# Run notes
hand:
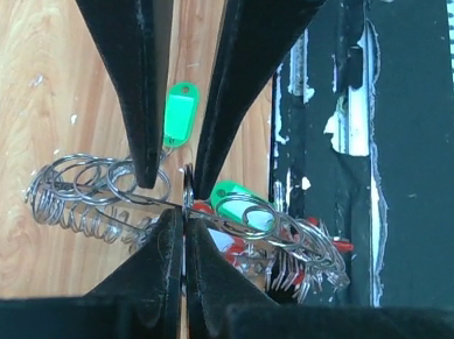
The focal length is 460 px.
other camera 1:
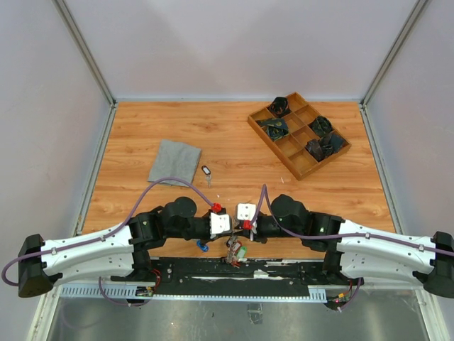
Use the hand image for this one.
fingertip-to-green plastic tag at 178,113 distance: 7 inches
